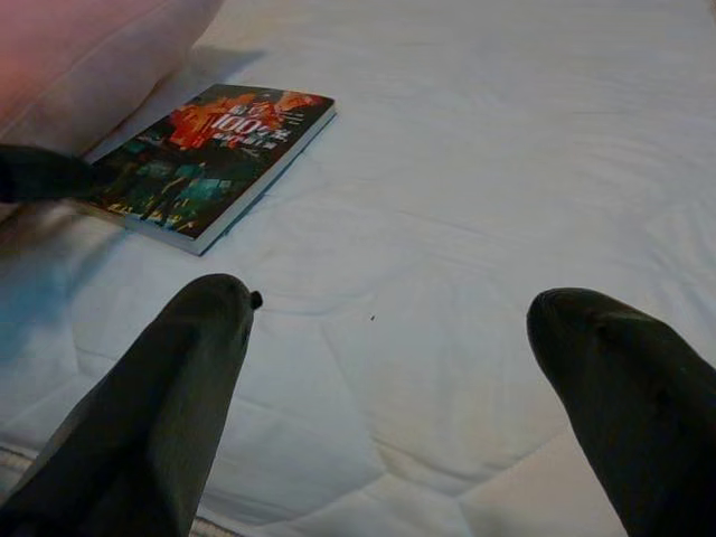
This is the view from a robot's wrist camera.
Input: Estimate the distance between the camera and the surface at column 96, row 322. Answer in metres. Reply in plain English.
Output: Depth: 0.272 m.
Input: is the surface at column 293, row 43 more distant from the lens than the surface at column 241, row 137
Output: Yes.
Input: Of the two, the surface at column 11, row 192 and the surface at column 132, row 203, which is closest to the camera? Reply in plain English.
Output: The surface at column 11, row 192, I think.
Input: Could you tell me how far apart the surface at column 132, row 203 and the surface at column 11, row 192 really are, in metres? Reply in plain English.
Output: About 0.071 m, straight-line.
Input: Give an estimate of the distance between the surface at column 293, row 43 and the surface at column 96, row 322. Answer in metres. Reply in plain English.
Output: About 0.385 m, straight-line.
